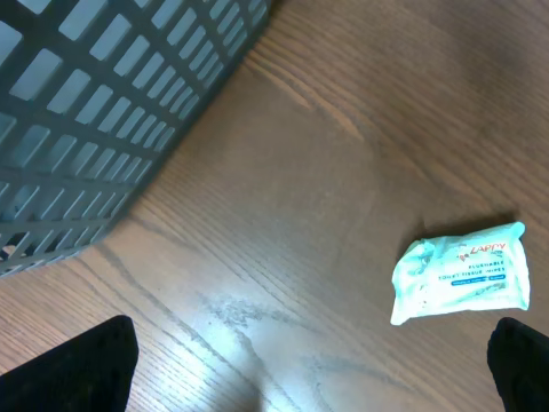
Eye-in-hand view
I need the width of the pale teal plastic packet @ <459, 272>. Close to 0.065 metres.
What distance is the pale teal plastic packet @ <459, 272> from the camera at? Roughly 0.337 metres.
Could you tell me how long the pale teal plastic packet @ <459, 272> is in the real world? Somewhere around 0.120 metres.
